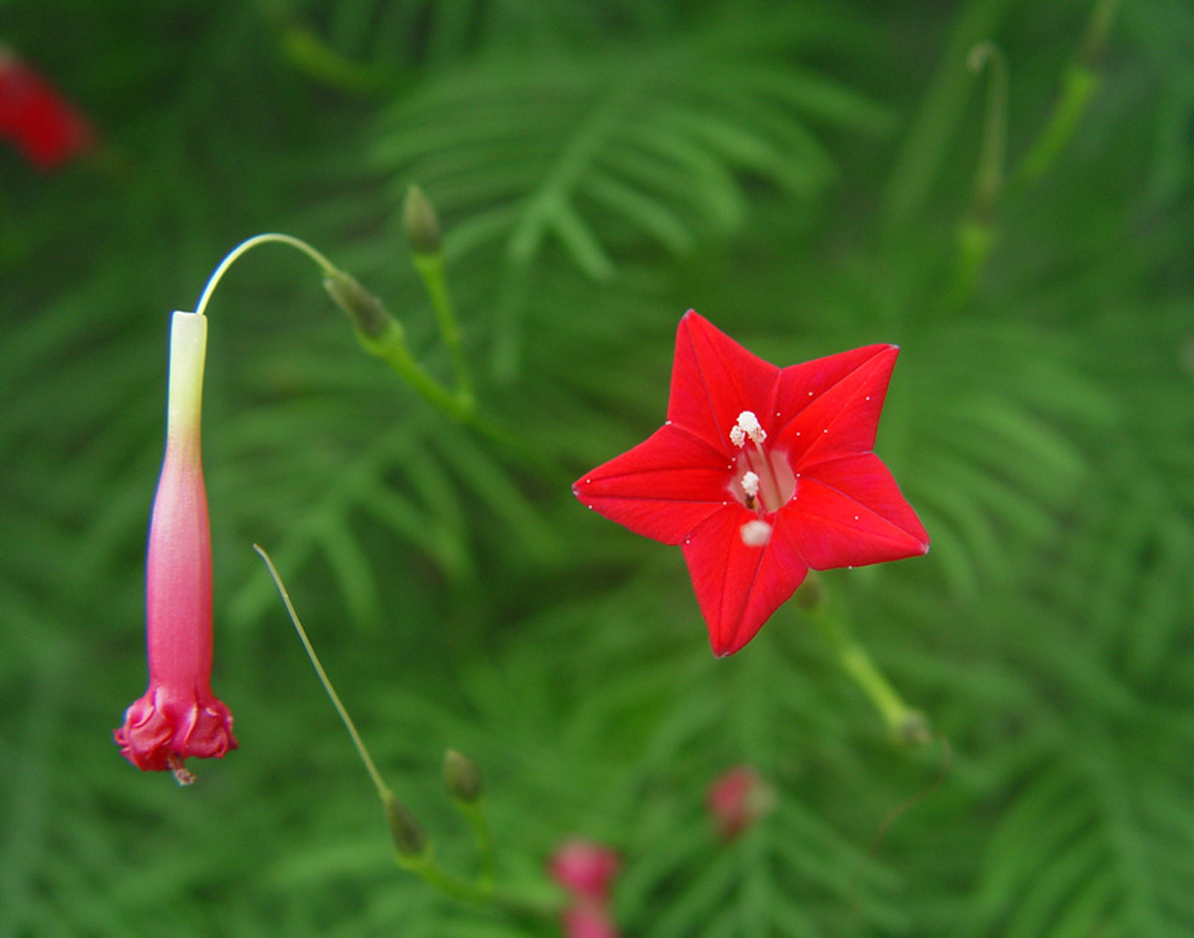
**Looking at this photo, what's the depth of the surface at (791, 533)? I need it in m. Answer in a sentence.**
From the lens, the surface at (791, 533) is about 0.082 metres away.

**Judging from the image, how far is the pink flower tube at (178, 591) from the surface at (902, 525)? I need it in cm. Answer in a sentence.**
The pink flower tube at (178, 591) and the surface at (902, 525) sit about 4.2 centimetres from each other.

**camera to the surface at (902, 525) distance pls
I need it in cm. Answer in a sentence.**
Looking through the camera, the surface at (902, 525) is about 7.9 centimetres away.

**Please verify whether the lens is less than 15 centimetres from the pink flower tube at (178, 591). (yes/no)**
yes

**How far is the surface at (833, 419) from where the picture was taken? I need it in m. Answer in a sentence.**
Relative to the camera, the surface at (833, 419) sits at a depth of 0.085 metres.

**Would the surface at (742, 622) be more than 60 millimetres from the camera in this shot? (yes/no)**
yes

